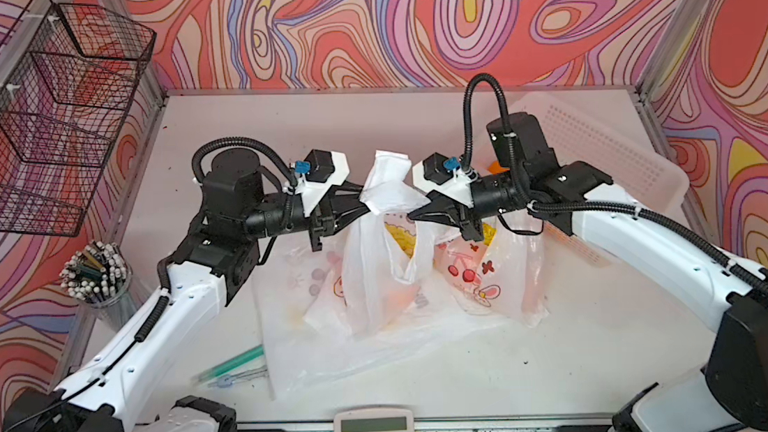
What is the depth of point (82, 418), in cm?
42.0
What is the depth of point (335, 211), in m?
0.66
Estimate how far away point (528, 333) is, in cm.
86.0
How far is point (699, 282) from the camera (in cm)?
47.1
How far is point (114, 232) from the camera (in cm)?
104.2
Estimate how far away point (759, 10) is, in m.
0.89
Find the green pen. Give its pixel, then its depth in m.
(251, 361), 0.834 m
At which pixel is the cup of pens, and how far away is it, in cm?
(91, 273), 76.8 cm
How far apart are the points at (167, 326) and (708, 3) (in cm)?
113.1
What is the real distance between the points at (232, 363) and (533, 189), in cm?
55.9
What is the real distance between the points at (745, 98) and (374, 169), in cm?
72.5
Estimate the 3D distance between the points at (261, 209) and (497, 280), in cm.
40.8
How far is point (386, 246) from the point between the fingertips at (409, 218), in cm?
5.3
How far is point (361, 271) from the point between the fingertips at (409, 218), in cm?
10.6
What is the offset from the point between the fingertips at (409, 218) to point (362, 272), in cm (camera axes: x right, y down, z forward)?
-6.9, 8.1, 0.0
